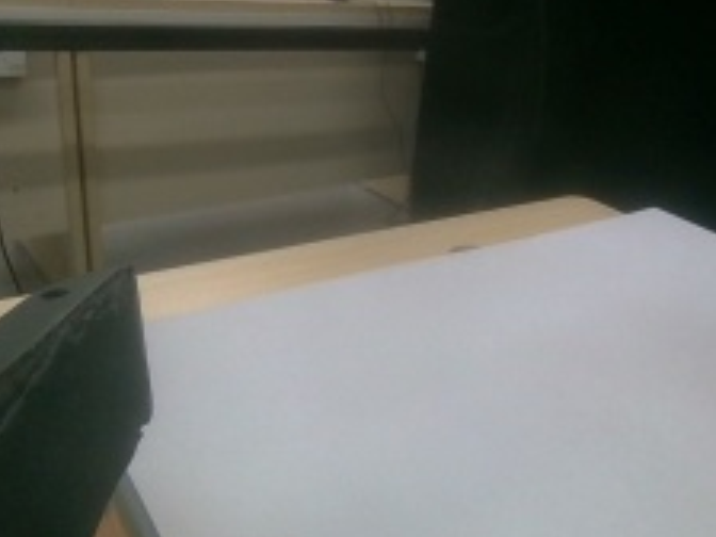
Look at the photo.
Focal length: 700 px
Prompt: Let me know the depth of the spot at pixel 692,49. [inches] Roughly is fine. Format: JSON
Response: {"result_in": 52}

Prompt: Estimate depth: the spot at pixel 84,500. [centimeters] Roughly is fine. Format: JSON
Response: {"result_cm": 8}

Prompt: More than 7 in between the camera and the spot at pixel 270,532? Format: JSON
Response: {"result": true}

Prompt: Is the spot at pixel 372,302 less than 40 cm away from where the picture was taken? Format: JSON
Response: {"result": false}

